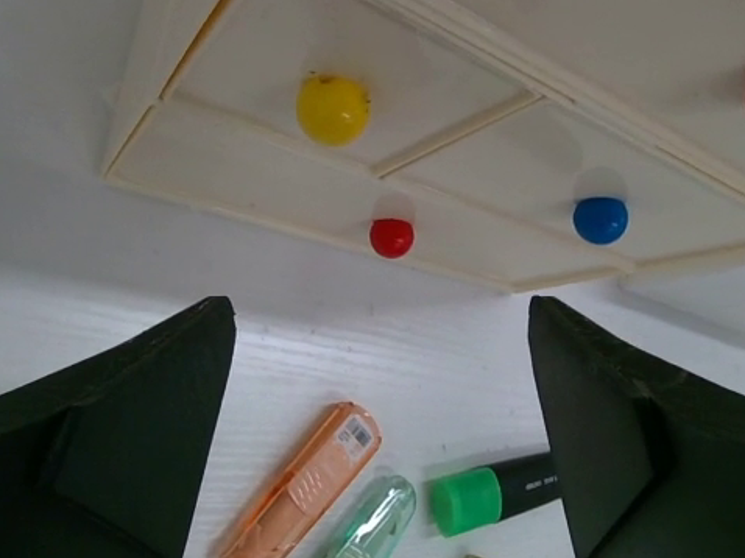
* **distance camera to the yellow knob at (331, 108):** 15.5 centimeters.
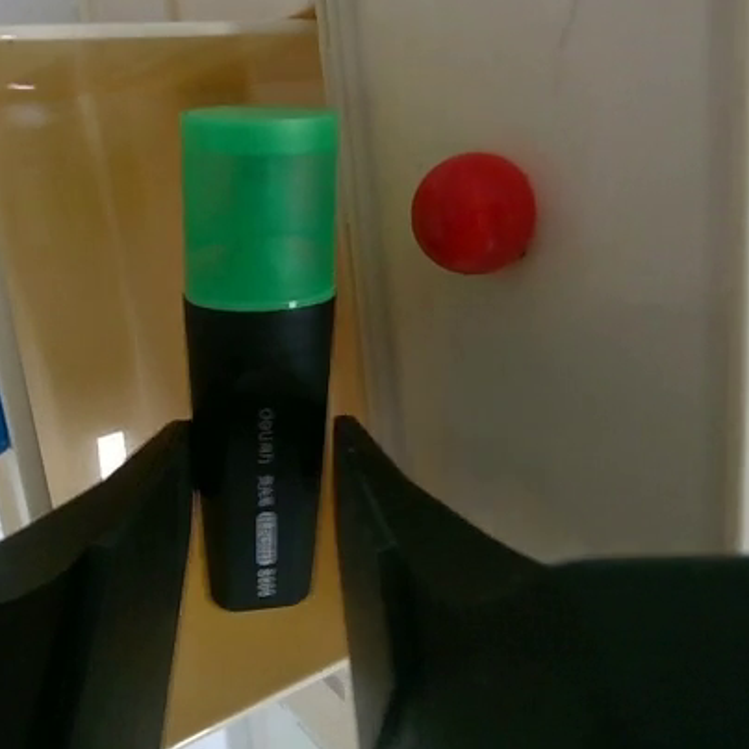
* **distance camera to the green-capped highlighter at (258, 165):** 11.3 centimeters.
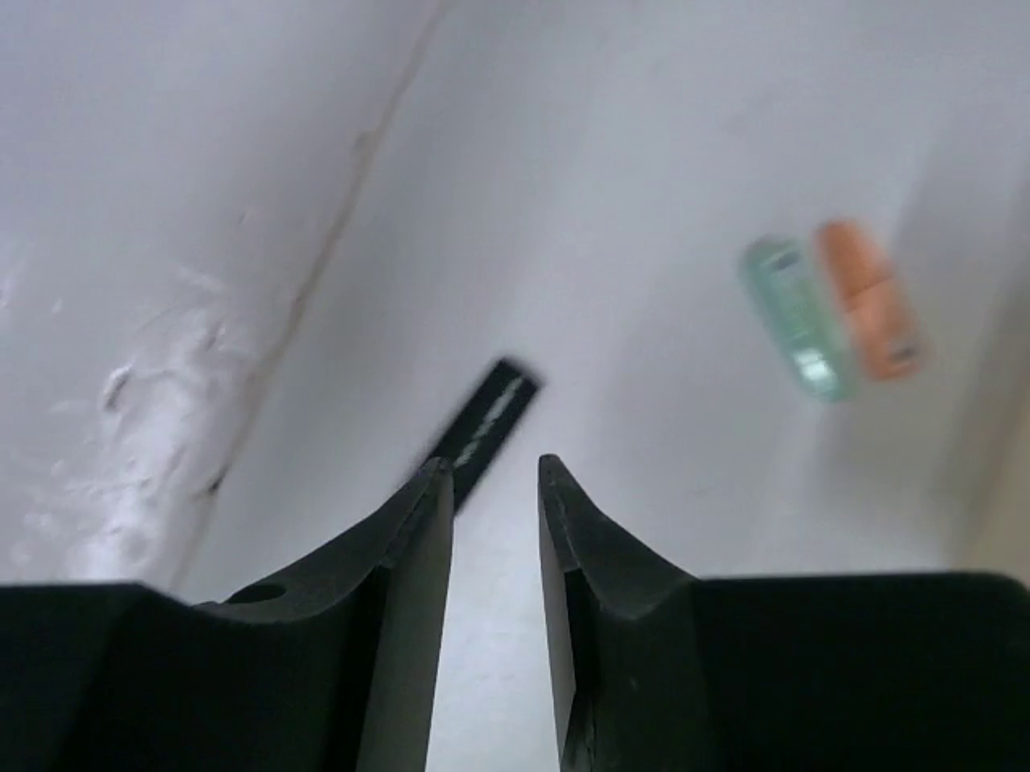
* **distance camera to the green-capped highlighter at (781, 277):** 31.0 centimeters.
